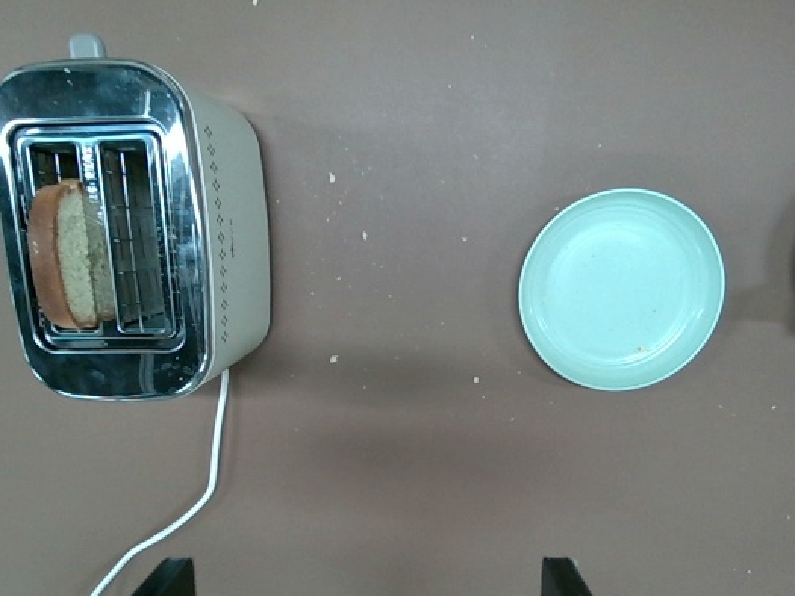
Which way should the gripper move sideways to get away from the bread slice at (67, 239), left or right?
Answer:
right
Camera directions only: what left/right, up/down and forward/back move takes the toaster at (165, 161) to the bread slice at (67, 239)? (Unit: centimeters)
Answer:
left by 6.2 cm / down by 5.8 cm / back by 1.4 cm
